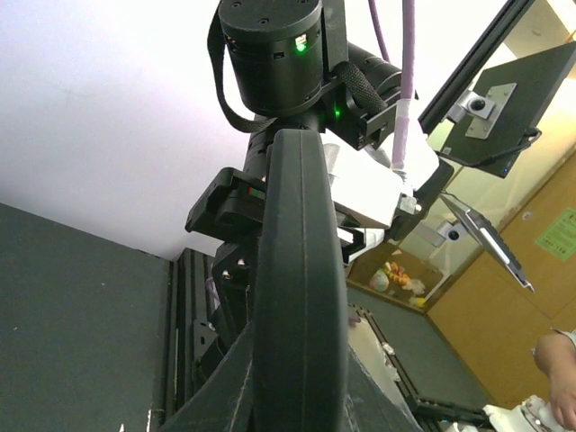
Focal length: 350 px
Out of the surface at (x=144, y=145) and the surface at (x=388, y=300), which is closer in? The surface at (x=144, y=145).
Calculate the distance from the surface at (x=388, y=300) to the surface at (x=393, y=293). Approx. 7.8 cm.
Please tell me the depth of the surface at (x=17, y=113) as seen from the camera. Approx. 56.0 cm.
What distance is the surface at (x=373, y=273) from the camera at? Approx. 314.8 cm.
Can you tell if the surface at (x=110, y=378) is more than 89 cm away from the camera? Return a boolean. False
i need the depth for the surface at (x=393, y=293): Approx. 330.8 cm.
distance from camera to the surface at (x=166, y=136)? Approx. 63.4 cm.
